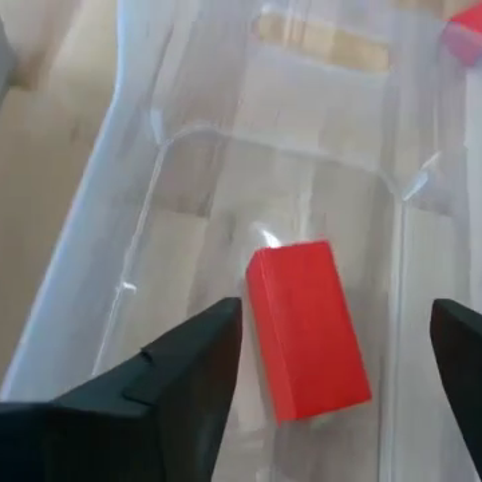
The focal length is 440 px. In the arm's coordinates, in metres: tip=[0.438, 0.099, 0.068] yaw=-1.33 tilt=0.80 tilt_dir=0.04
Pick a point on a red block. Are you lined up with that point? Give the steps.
Red block: at (305, 350)
Where the gripper would land if it went straight down: (307, 355)
Gap right in the image ≈ 0.000 m
Gap up in the image ≈ 0.002 m
Image right, in the arm's axes = (cos(yaw), sin(yaw)) = (cos(-1.33), sin(-1.33)) = (0.238, -0.971)
Image up, in the arm's axes = (-sin(yaw), cos(yaw)) = (0.971, 0.238)
Move = gap right × image right + gap up × image up = 0.000 × (0.238, -0.971) + 0.002 × (0.971, 0.238) = (0.002, 0.000) m
Goal = tip + move = (0.438, 0.099) + (0.002, 0.000) = (0.440, 0.099) m
Length of the move = √(0.002² + 0.000²) = 0.002 m
Lined up (within 0.02 m)? 0.002 < 0.02, so yes
